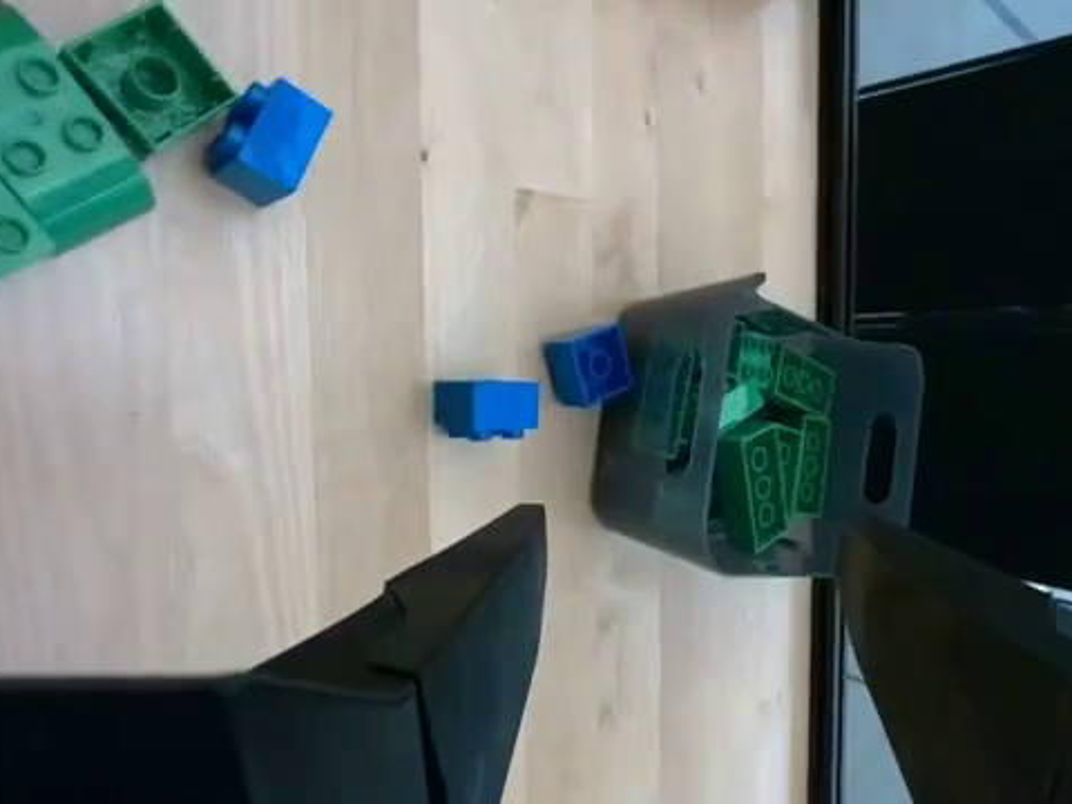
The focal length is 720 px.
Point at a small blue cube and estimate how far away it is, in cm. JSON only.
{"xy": [271, 137], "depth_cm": 23.0}
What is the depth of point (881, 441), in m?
0.475
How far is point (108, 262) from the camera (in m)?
0.226
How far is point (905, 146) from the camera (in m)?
1.528
